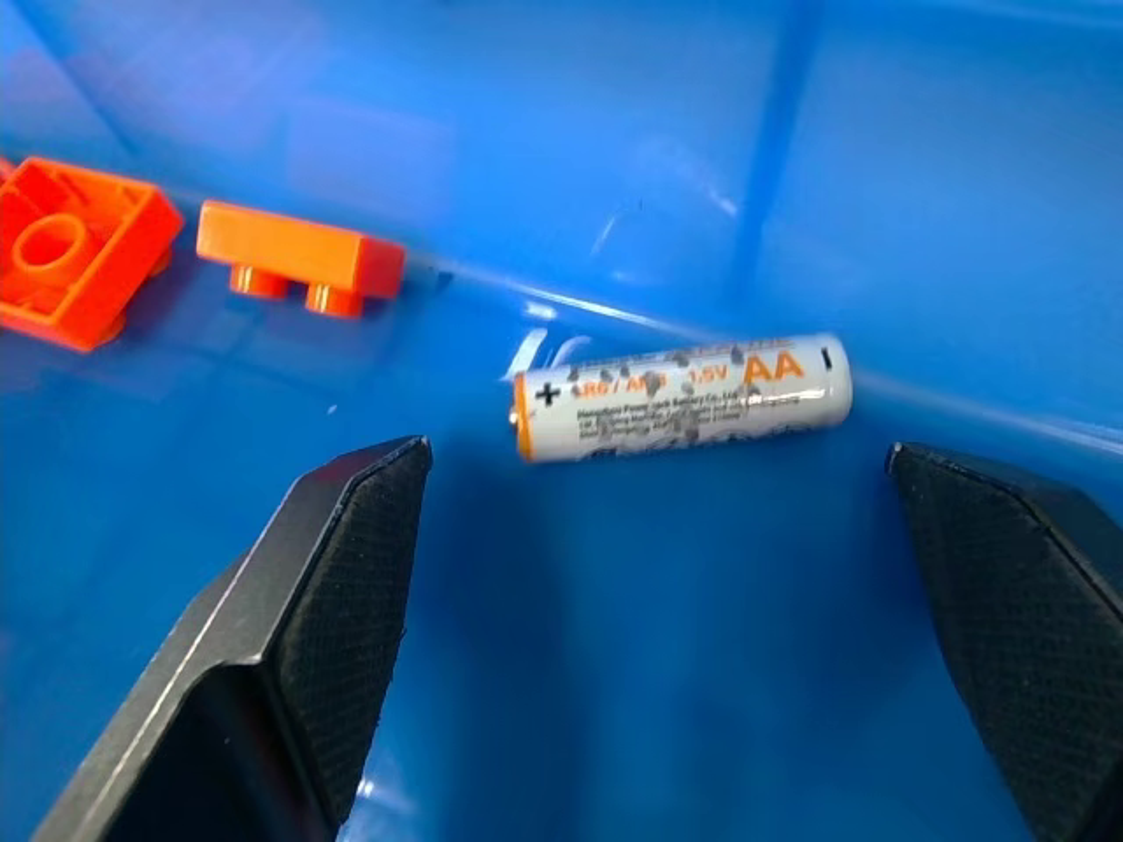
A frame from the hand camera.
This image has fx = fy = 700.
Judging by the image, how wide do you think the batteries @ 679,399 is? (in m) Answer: 0.014
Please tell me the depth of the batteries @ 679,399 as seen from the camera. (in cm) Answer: 9.7
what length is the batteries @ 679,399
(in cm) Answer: 4.8
